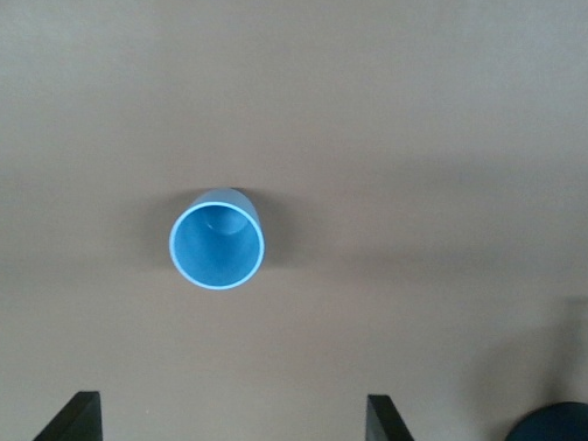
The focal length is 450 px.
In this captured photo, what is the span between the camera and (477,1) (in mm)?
430

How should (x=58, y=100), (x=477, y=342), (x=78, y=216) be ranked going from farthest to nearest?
(x=477, y=342) → (x=78, y=216) → (x=58, y=100)

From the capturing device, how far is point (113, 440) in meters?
0.557

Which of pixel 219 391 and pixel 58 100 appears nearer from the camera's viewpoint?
pixel 58 100

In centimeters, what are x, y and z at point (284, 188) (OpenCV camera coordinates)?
(-1.1, -3.3, 47.1)

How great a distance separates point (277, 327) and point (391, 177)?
0.693ft

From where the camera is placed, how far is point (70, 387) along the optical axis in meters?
0.529

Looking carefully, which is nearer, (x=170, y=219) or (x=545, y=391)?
(x=170, y=219)

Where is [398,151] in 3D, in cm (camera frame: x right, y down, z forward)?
(10.5, -7.0, 46.7)

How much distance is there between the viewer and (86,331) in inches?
19.95

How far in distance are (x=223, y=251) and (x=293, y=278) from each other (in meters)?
0.093

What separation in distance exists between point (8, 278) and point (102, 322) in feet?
0.370

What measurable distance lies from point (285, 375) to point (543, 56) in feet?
1.424

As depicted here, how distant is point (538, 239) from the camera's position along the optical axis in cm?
50.7

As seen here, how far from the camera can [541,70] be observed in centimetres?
45.2

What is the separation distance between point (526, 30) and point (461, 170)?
0.456 ft

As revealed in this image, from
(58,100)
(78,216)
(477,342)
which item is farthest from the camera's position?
(477,342)

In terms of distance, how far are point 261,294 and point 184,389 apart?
0.528ft

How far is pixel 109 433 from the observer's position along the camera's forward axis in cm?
55.3

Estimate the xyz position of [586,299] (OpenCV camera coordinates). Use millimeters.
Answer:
(337, 91, 533)

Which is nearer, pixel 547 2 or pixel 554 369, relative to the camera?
pixel 547 2

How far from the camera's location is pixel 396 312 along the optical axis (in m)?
0.524

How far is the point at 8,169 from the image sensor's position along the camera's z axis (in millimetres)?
445
